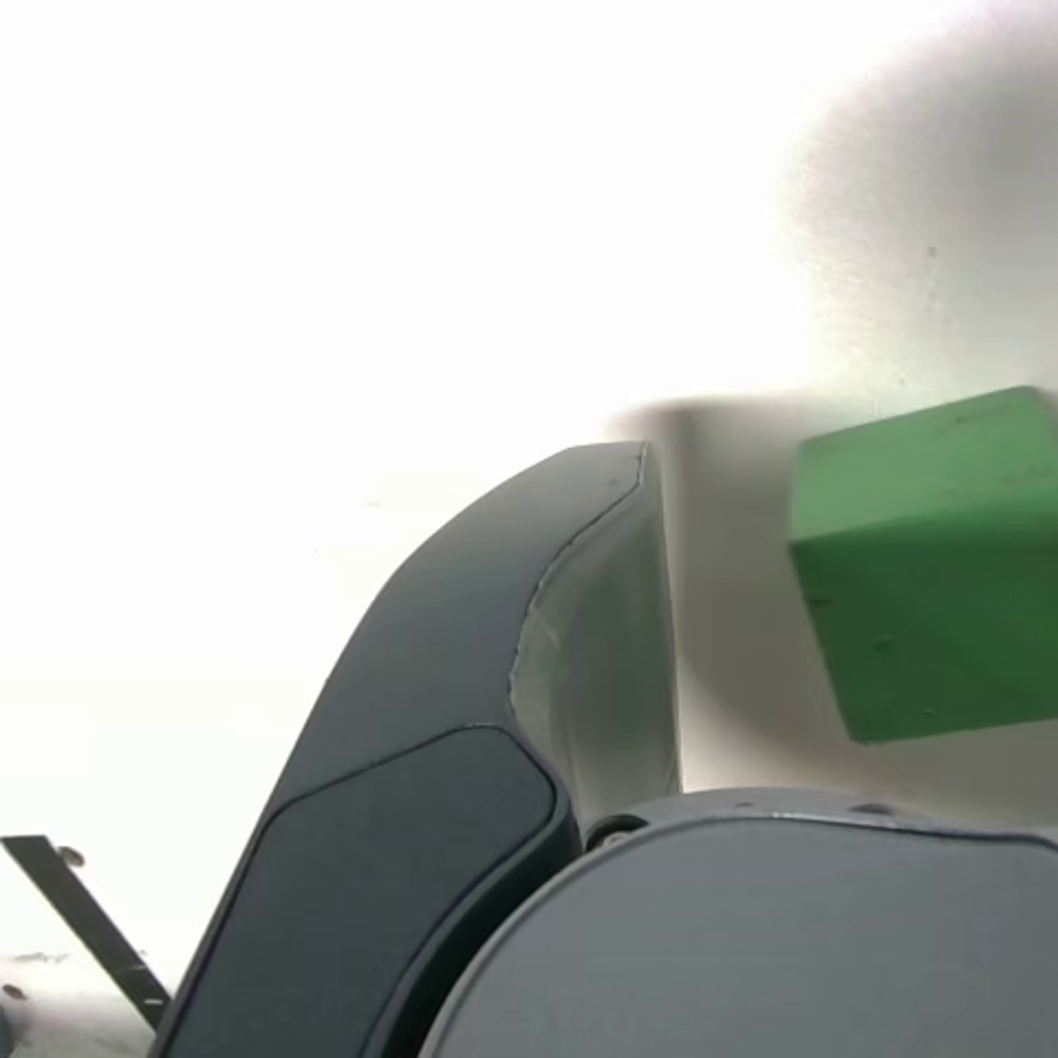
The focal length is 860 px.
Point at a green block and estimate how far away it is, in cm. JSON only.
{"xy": [937, 530], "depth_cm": 11.9}
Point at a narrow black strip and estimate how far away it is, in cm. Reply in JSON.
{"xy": [36, 858], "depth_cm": 27.2}
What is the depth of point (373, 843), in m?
0.066
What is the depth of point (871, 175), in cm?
13.4
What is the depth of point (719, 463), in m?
0.163
